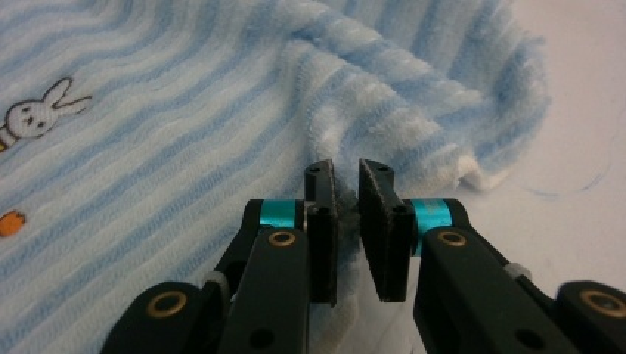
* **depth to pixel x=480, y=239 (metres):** 0.072
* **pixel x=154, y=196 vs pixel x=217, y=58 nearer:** pixel x=154, y=196
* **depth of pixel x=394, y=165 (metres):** 0.098
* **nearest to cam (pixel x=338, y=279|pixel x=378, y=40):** pixel x=338, y=279
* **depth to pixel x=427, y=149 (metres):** 0.094
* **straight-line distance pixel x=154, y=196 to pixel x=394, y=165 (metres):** 0.072
